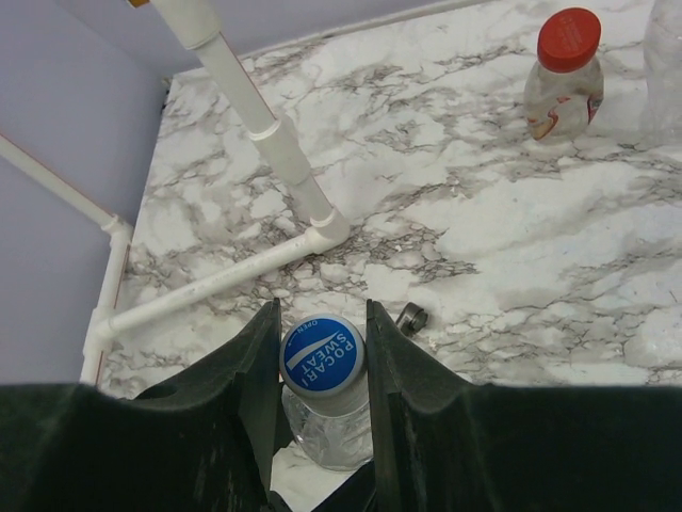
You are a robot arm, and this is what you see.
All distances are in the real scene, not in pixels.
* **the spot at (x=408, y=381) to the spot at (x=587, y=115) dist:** 41 centimetres
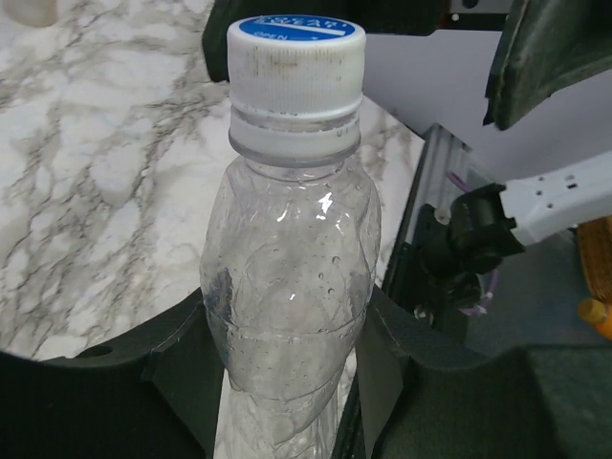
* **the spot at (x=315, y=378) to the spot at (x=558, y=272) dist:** 75 centimetres
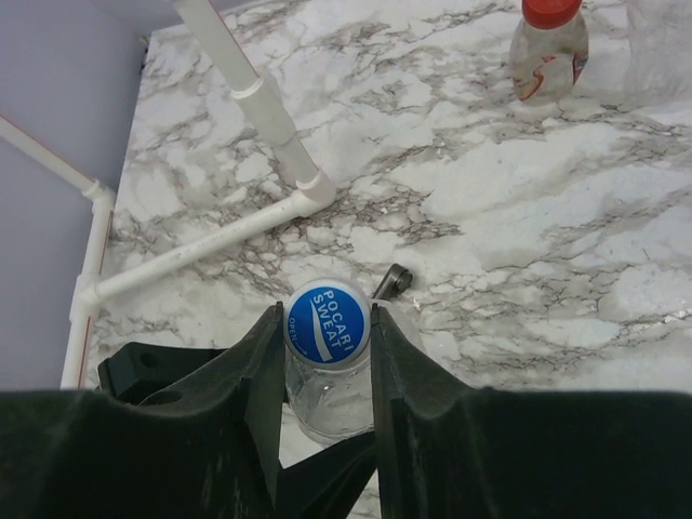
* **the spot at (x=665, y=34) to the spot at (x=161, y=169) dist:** 64 centimetres
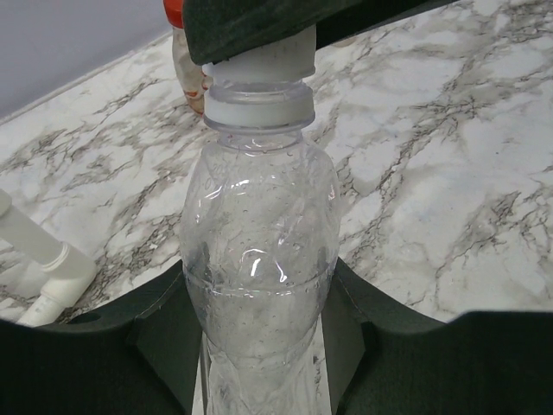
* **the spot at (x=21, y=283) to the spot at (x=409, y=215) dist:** 43 centimetres
